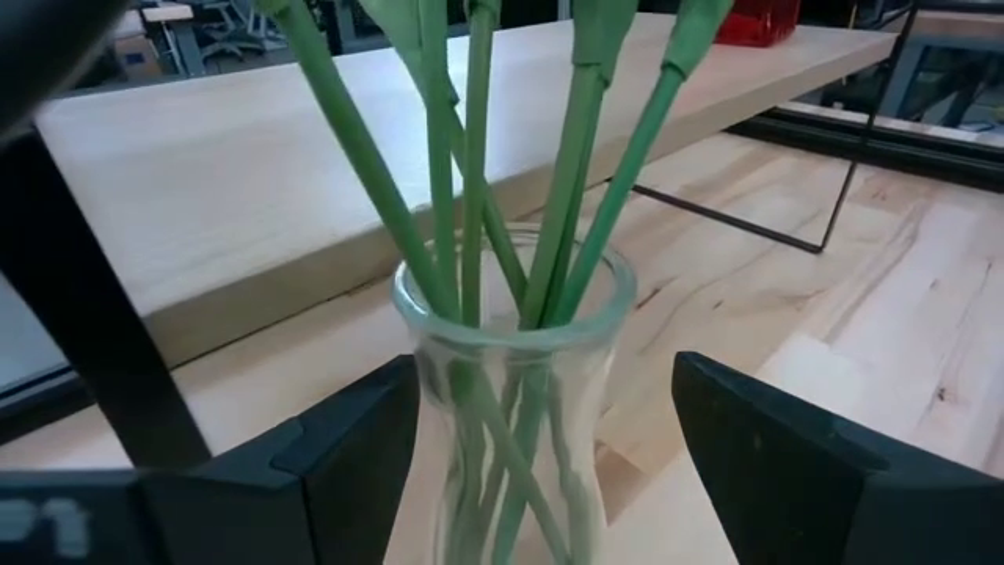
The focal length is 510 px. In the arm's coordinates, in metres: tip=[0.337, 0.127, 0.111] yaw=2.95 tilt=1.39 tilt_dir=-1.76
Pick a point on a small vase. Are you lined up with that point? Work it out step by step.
Small vase: at (513, 383)
Where the gripper would land if lowered straight down: (552, 376)
Offset right in the picture ≈ -0.009 m
Offset up in the picture ≈ -0.014 m
Picture right, in the arm's axes = (cos(yaw), sin(yaw)) = (cos(2.95), sin(2.95)) = (-0.982, 0.190)
Picture up, in the arm's axes = (-sin(yaw), cos(yaw)) = (-0.190, -0.982)
Move = offset right · picture right + offset up · picture up = -0.009 · (-0.982, 0.190) + (-0.014) · (-0.190, -0.982) = (0.011, 0.012) m
New position = tip + move = (0.337, 0.127) + (0.011, 0.012) = (0.348, 0.139) m
Length of the move = √(0.011² + 0.012²) = 0.016 m
Lined up (within 0.02 m)? 0.016 < 0.02, so yes
